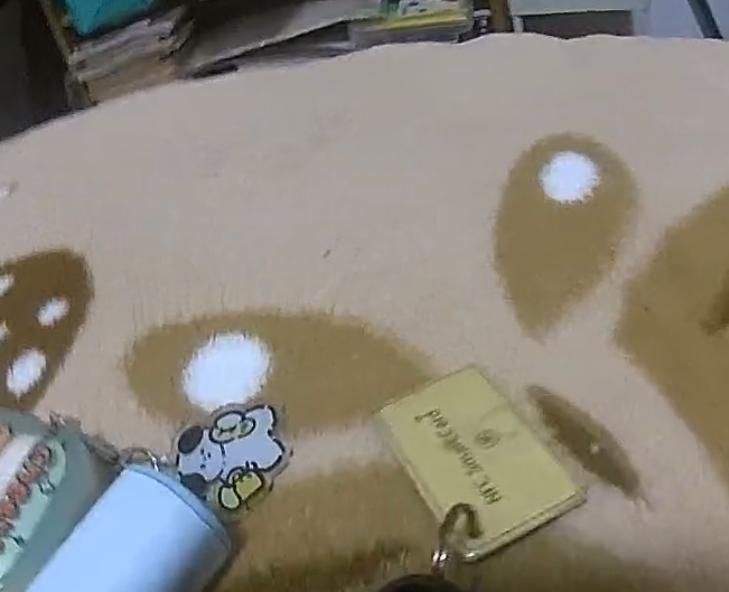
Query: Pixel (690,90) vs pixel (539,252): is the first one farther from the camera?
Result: yes
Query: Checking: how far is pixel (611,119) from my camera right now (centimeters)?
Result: about 25.2 cm
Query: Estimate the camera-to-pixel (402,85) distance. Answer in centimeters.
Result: about 31.6 cm
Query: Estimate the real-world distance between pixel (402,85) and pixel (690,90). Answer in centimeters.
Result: about 13.0 cm
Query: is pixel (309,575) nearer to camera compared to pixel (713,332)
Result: yes
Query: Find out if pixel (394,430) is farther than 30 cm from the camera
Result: no
